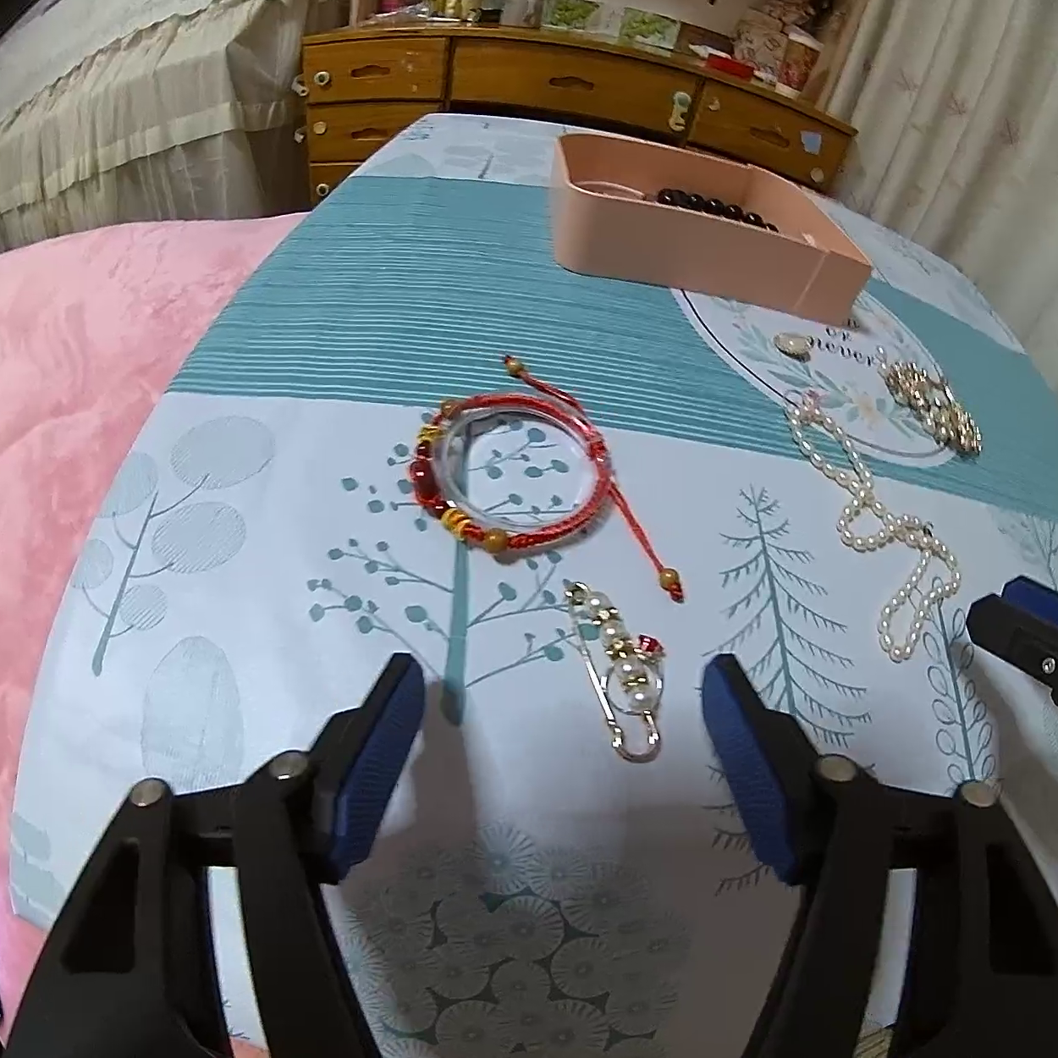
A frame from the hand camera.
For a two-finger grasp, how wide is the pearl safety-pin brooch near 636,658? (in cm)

2.3cm

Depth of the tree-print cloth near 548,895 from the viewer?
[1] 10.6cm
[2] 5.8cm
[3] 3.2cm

1

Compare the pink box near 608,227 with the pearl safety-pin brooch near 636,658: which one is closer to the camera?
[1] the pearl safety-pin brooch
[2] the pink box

1

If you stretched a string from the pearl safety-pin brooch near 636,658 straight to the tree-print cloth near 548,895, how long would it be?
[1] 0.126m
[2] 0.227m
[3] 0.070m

3

